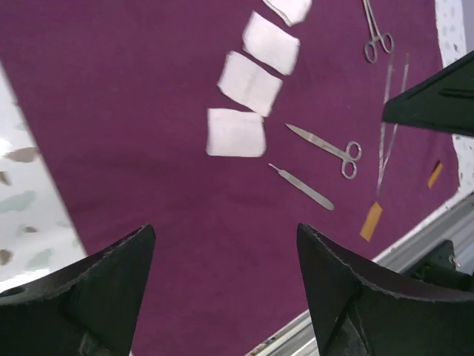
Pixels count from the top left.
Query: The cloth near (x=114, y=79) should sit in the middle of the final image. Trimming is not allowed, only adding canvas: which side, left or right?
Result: Left.
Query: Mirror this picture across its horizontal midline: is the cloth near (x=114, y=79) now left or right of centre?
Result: Left.
